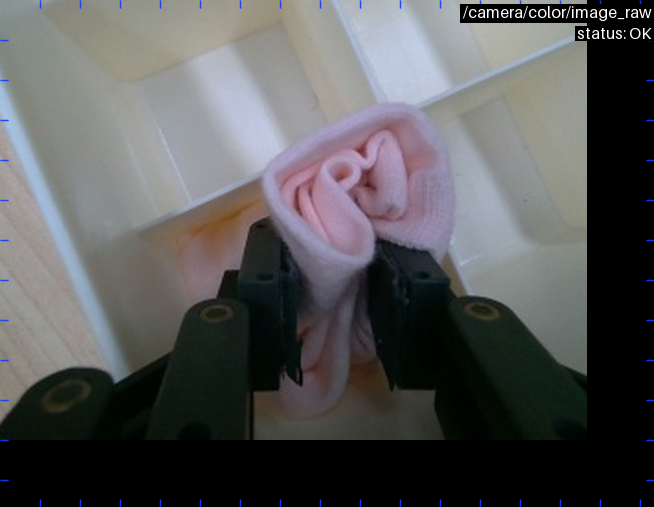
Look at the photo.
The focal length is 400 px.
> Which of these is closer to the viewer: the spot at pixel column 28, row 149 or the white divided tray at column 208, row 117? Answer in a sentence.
The spot at pixel column 28, row 149 is the nearer one.
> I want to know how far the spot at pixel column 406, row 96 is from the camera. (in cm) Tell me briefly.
Depth: 14.3 cm.
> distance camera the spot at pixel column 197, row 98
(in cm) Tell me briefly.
Somewhere near 14.0 cm.
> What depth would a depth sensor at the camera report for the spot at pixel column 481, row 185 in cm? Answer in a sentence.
Its depth is about 14.3 cm.
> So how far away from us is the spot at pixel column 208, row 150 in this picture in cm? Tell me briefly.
13.9 cm from the camera.
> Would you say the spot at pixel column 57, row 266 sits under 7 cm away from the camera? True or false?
false
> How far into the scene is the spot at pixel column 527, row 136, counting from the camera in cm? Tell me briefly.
Roughly 14.2 cm from the viewpoint.
